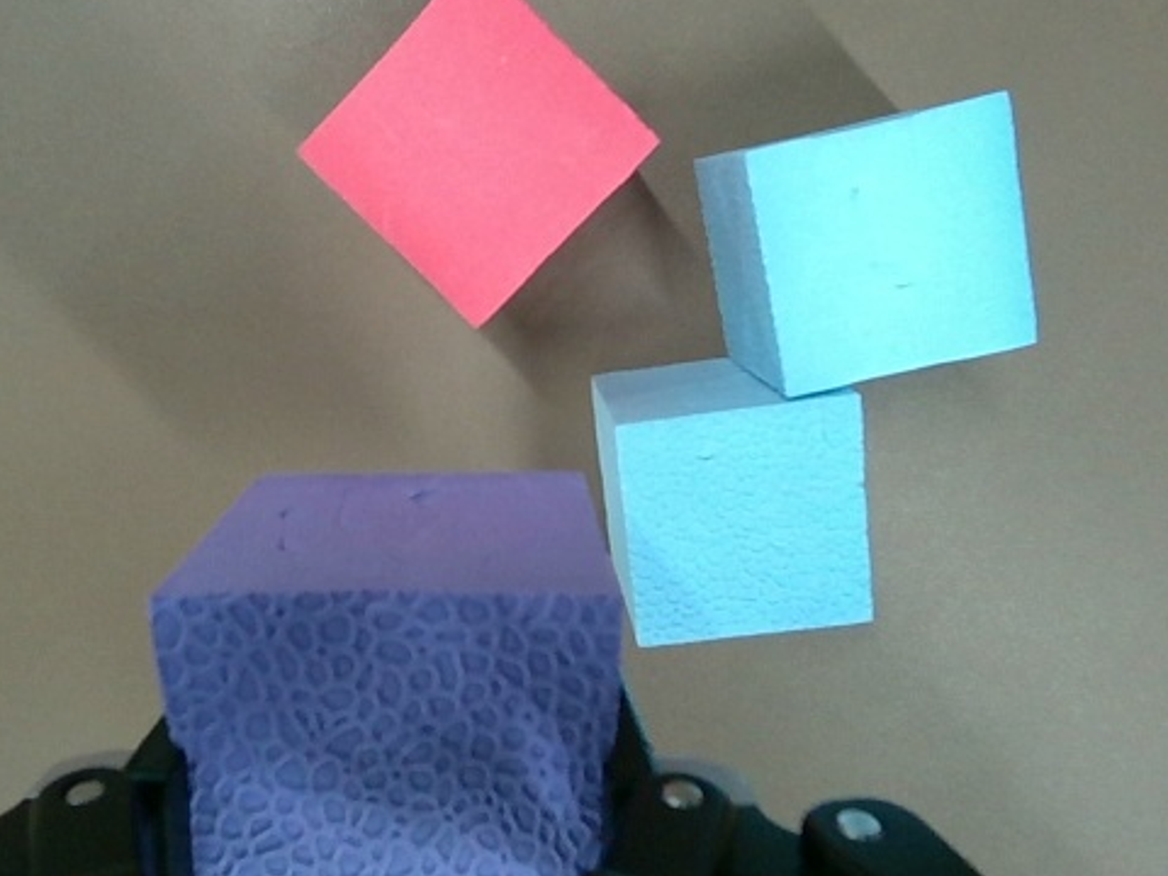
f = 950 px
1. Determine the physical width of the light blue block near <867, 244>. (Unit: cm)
About 7.5 centimetres
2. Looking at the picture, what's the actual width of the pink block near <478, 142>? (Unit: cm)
About 5.9 centimetres
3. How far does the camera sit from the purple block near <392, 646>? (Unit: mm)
About 122 millimetres
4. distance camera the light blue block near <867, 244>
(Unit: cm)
About 21.9 centimetres
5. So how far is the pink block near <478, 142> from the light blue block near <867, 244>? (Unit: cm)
About 9.4 centimetres
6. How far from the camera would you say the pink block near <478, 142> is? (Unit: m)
About 0.219 metres
